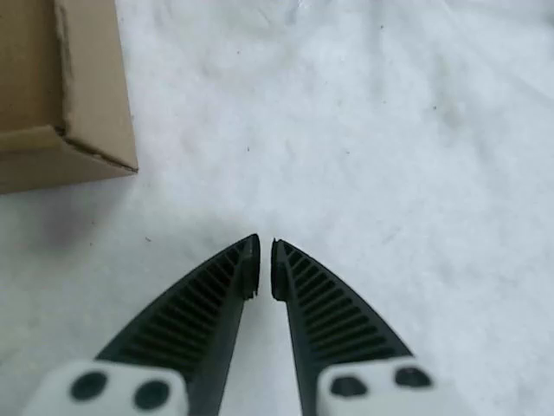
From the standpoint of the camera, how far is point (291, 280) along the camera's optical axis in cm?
11.5

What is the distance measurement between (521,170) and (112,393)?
208 mm

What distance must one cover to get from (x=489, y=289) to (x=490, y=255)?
0.017 m

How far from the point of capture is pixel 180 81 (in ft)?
0.631

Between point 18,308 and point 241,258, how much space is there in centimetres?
12.1

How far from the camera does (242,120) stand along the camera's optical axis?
0.631ft

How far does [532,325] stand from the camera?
19.5 cm

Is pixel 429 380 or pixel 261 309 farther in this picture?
pixel 261 309

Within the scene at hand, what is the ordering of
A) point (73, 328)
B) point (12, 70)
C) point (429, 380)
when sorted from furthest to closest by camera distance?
point (73, 328)
point (12, 70)
point (429, 380)

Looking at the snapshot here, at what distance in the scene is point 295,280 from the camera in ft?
0.377

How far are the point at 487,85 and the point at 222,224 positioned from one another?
15.4 centimetres

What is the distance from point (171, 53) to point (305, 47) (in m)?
0.066

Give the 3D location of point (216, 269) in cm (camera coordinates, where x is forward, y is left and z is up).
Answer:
(12.2, 2.1, -1.9)

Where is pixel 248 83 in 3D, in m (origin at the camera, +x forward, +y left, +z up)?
(0.194, 0.018, 0.062)

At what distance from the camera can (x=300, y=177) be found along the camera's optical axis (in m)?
0.192

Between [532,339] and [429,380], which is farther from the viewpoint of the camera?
[532,339]

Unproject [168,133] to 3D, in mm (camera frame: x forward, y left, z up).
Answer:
(189, 56, 36)

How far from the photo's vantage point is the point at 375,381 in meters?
0.075

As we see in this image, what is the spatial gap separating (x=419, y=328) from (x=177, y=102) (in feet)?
0.530

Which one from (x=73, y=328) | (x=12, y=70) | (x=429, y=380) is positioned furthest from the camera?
(x=73, y=328)

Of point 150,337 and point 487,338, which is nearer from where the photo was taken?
point 150,337

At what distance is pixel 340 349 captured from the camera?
89 mm

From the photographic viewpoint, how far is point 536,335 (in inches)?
7.66
